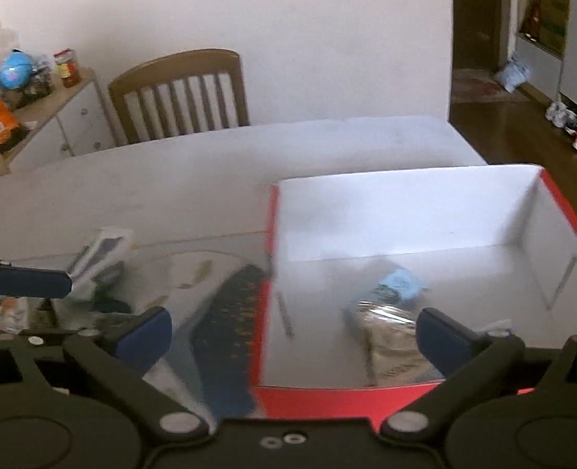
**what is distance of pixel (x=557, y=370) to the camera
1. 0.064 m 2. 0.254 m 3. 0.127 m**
1

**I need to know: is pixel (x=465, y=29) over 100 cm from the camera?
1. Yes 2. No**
1

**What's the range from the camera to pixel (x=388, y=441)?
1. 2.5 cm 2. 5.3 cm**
2

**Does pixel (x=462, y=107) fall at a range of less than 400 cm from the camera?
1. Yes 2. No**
1

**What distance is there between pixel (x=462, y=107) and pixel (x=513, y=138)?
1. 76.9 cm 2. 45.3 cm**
2

